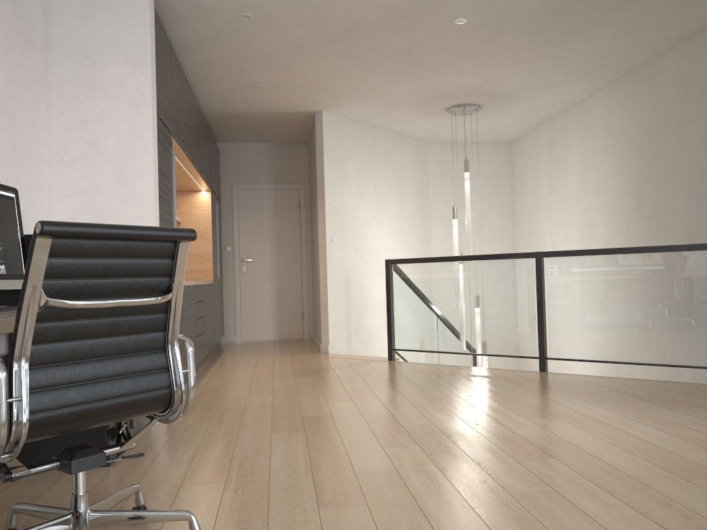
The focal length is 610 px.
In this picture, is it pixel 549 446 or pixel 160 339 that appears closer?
pixel 160 339

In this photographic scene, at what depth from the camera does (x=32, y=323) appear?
5.04 feet

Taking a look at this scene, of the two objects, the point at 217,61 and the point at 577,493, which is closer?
the point at 577,493

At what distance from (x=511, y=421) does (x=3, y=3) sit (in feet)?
11.3

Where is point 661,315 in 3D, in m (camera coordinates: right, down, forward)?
(2.30, 0.37, 4.56)

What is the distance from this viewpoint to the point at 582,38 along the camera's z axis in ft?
16.1

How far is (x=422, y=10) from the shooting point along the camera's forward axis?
14.2 feet

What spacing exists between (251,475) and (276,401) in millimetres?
1588

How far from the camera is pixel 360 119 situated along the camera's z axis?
7223mm

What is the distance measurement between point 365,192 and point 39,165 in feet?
14.4

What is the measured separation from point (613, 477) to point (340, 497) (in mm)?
1102

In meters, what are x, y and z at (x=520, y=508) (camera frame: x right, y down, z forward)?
(0.59, 0.86, 2.16)

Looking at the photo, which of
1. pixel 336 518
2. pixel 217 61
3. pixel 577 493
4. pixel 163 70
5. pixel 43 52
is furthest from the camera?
pixel 217 61

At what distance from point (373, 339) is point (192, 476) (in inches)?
193

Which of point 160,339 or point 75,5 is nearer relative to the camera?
point 160,339

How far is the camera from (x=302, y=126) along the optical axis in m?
7.50

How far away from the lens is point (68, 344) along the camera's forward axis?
5.39 feet

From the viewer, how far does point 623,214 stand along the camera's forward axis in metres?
5.99

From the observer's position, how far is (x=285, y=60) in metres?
5.22

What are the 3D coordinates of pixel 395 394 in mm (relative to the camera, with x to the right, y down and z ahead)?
(294, 912, 4313)

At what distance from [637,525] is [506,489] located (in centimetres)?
49

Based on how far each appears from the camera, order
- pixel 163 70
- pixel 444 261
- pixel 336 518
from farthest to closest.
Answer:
1. pixel 444 261
2. pixel 163 70
3. pixel 336 518

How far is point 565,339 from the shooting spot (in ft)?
16.4
